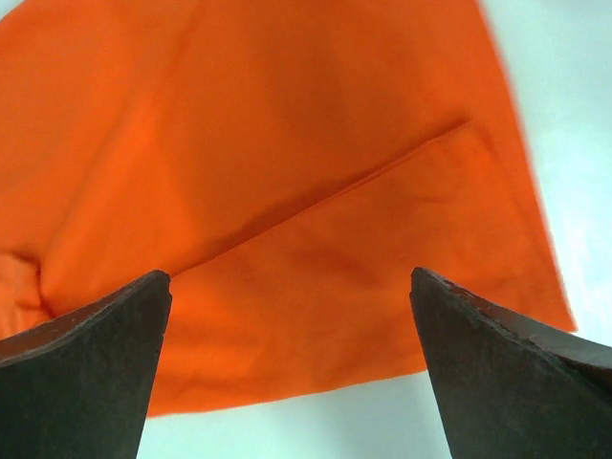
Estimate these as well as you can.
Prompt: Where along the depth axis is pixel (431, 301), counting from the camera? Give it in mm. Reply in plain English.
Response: Depth: 130 millimetres.

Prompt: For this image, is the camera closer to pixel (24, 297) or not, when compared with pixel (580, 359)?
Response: nope

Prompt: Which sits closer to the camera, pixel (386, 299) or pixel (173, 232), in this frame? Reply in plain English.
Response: Pixel (386, 299) is closer to the camera.

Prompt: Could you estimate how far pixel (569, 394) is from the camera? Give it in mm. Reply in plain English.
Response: Maybe 67 millimetres.

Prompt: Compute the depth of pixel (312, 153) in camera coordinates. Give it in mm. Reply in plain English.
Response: The camera is 253 millimetres from pixel (312, 153).

